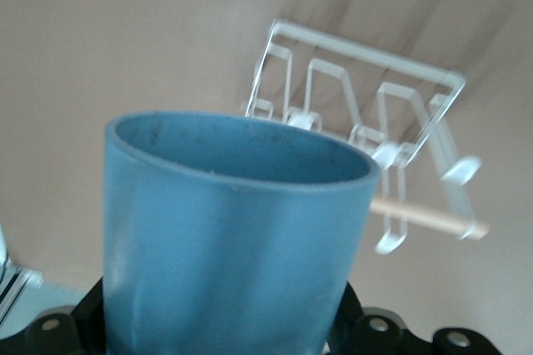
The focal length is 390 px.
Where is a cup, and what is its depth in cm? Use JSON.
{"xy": [232, 252], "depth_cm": 8.7}
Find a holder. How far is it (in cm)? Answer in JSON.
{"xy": [368, 136], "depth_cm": 51.8}
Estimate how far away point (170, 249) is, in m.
0.09
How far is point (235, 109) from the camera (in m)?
0.52
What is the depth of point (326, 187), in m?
0.09
